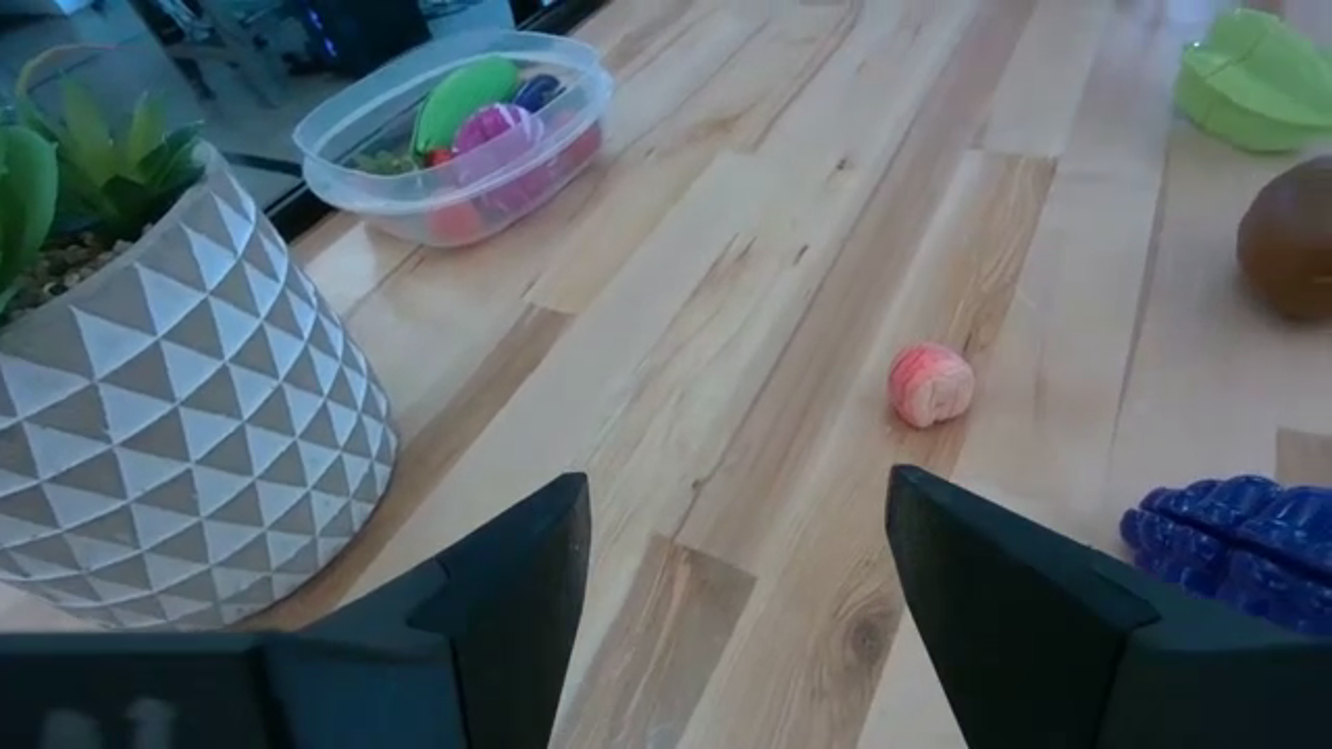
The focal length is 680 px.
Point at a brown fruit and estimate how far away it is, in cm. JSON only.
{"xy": [1287, 219], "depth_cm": 22.5}
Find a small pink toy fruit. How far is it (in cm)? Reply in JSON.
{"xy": [931, 377], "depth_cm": 22.7}
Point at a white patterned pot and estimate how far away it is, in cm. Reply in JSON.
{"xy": [200, 444], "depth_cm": 19.4}
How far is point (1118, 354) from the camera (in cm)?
24.6
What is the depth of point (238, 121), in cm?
284.1
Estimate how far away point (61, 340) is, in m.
0.160
